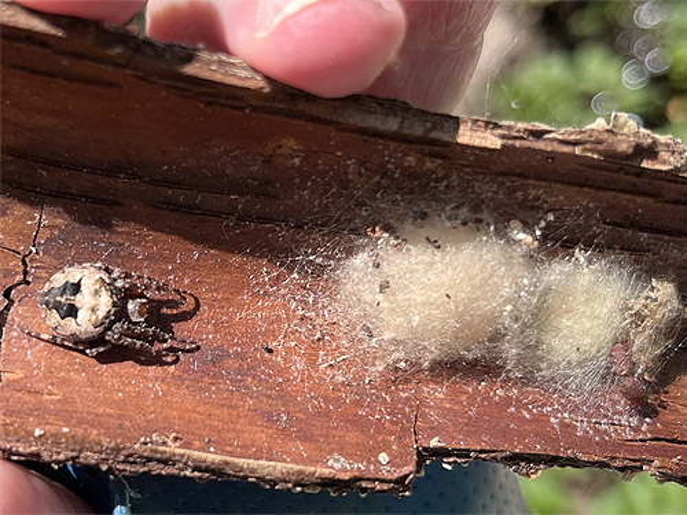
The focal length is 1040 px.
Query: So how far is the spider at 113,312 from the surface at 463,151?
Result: 43 mm
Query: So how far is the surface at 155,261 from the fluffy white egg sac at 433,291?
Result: 33 mm
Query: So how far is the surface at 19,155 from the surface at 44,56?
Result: 14 mm
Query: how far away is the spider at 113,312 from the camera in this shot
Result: 115 mm
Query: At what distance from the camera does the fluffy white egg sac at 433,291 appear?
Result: 125 mm
